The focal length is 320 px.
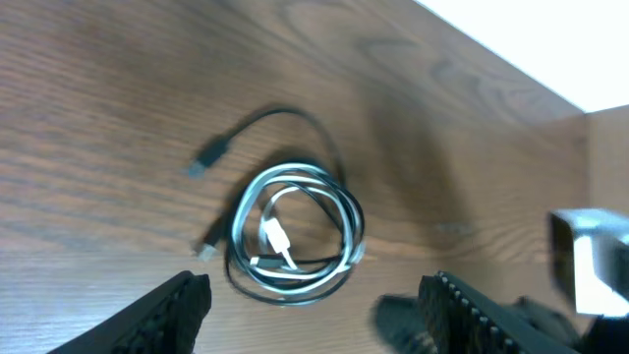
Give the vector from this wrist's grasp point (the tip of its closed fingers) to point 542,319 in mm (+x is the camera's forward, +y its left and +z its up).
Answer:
(78, -125, -44)

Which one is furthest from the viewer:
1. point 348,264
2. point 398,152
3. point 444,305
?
point 398,152

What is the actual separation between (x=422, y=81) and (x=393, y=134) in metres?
0.10

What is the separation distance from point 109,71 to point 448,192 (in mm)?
410

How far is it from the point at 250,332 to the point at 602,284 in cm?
25.0

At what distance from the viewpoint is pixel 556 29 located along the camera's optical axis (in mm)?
473

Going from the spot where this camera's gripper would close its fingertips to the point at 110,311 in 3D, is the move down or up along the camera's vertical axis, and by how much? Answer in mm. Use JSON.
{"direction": "down", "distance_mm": 63}

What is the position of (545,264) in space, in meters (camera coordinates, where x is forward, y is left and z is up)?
(0.588, -0.426, -0.161)

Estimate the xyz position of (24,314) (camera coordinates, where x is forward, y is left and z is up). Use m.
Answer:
(0.203, 0.188, -0.088)

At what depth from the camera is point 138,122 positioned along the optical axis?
245 mm

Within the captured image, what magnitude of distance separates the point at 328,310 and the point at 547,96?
62.9 centimetres

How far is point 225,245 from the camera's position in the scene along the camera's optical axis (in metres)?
0.28

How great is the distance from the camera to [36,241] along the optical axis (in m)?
0.21

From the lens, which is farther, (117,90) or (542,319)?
(117,90)

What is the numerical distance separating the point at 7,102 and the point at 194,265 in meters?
0.17

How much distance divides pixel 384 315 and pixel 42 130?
251 mm

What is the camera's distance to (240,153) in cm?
28.7

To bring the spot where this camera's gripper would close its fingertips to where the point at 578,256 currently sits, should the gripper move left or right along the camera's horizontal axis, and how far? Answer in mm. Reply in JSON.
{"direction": "right", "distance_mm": 122}

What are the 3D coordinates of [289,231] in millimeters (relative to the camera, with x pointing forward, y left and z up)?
(308, 26, -52)

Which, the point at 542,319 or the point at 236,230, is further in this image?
the point at 236,230

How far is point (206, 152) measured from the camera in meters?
0.27

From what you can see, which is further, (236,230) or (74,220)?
(236,230)

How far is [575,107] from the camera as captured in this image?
716 mm

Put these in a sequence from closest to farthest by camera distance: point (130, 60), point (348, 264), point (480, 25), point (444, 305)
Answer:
1. point (444, 305)
2. point (130, 60)
3. point (348, 264)
4. point (480, 25)

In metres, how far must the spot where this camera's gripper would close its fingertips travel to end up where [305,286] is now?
0.22

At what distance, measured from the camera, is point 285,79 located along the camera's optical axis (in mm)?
318

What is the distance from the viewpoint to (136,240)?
0.784 ft
